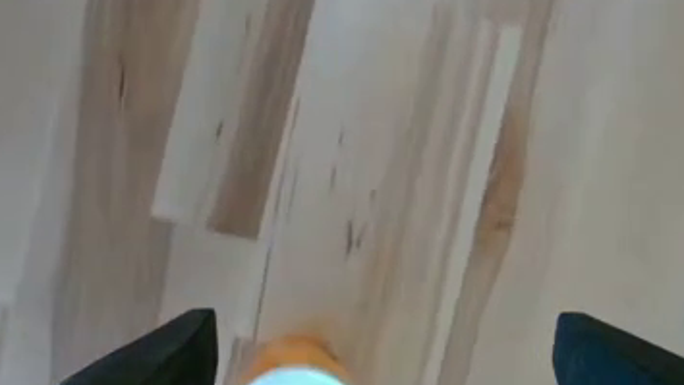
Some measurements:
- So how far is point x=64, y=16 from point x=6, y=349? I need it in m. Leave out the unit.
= 0.135
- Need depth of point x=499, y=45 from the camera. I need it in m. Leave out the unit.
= 0.271
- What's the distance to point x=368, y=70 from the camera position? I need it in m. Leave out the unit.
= 0.265
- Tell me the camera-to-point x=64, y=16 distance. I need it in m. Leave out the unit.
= 0.253
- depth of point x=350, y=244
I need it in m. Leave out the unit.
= 0.262
